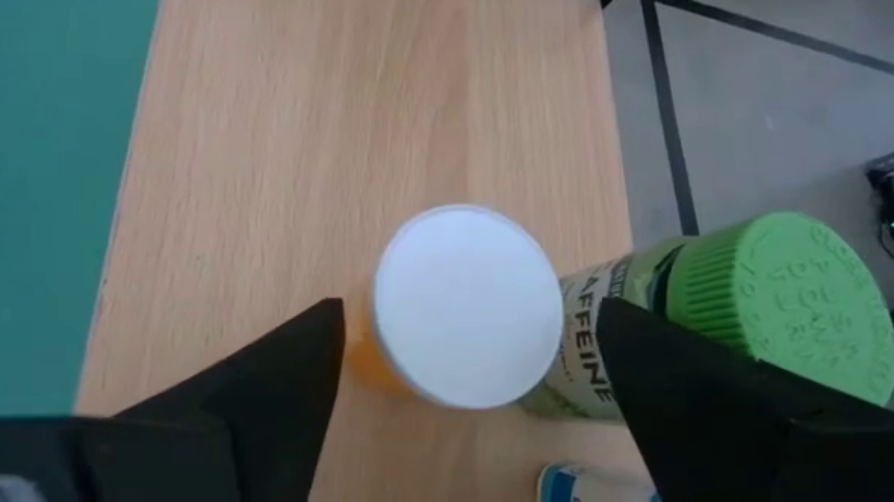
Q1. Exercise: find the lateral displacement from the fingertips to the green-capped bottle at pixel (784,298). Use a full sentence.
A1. Compared with the fingertips, the green-capped bottle at pixel (784,298) sits off to the side by 5.9 cm right.

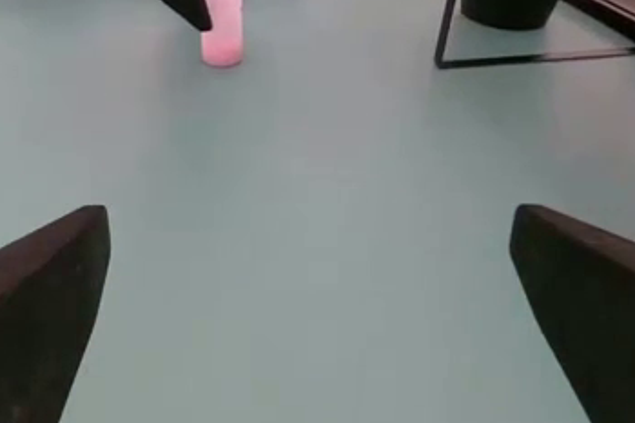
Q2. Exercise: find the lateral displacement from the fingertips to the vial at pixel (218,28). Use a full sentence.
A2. Compared with the fingertips, the vial at pixel (218,28) sits off to the side by 3.8 cm left.

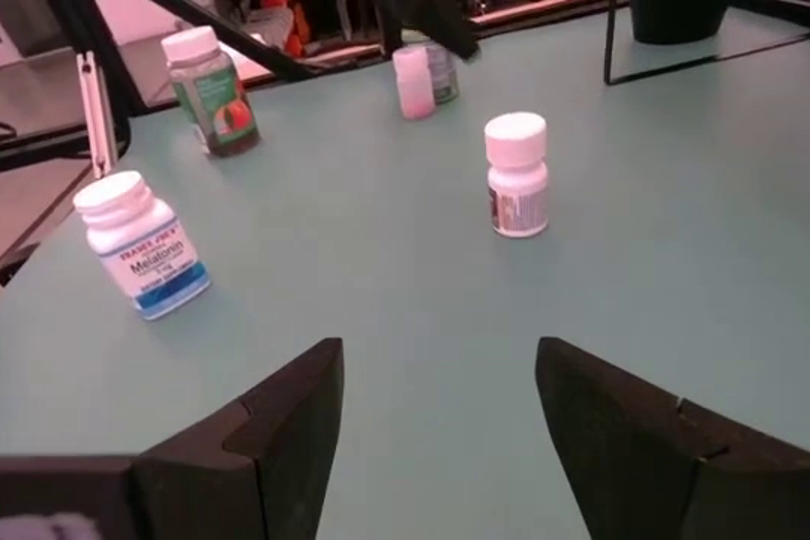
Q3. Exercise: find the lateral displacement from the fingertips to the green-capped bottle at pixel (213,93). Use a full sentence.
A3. Compared with the fingertips, the green-capped bottle at pixel (213,93) sits off to the side by 18.3 cm left.

